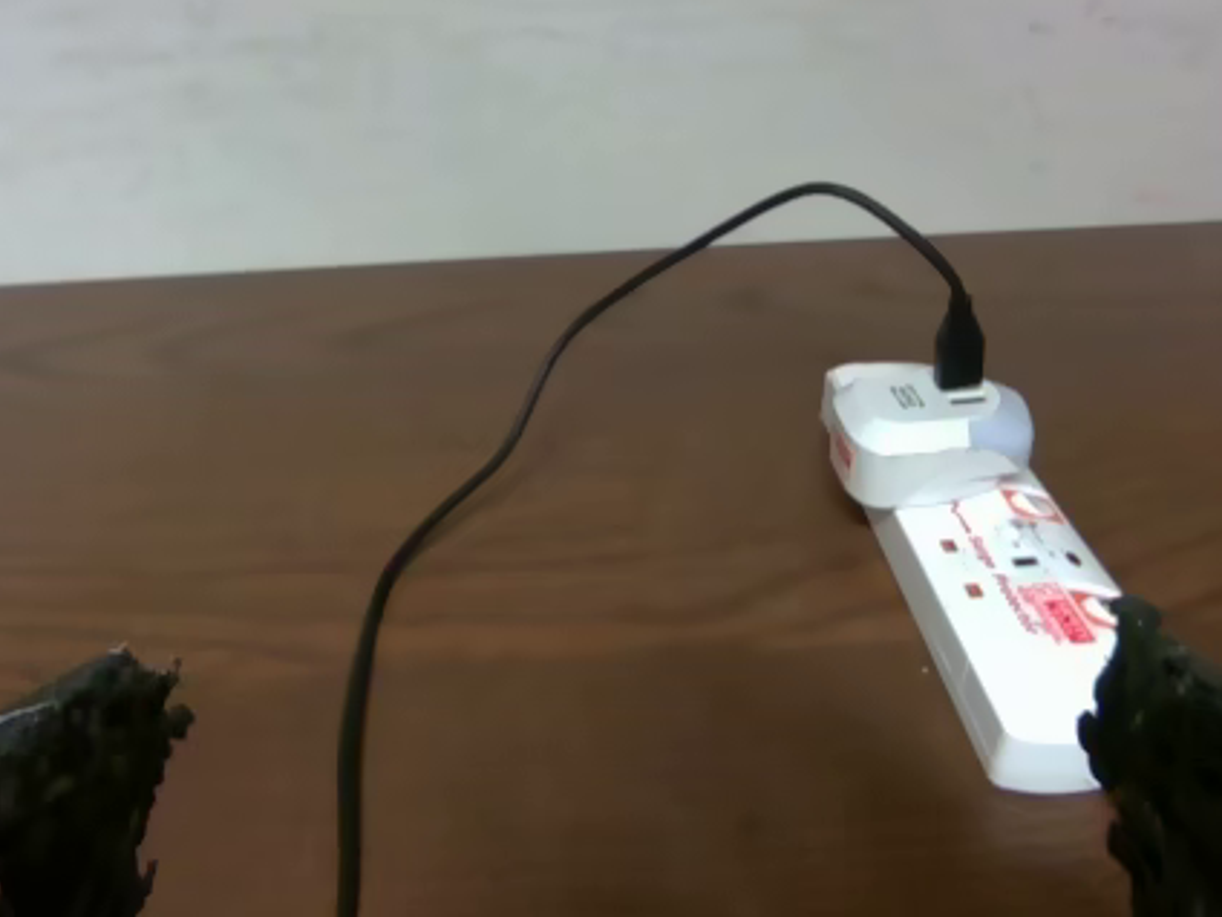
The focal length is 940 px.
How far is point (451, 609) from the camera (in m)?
0.346
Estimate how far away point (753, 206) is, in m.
0.612
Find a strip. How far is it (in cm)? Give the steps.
Pixel: (992, 586)
Opposite edges: (966, 500), (1097, 785)
Size in the image = √((1097 − 966)² + (785 − 500)²) = 314 px
Physical size ≈ 10.5 cm
Depth = focal length × physical size / size in the image = 940 × 10.5 / 314 = 31.4 cm
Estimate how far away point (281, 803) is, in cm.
27.9
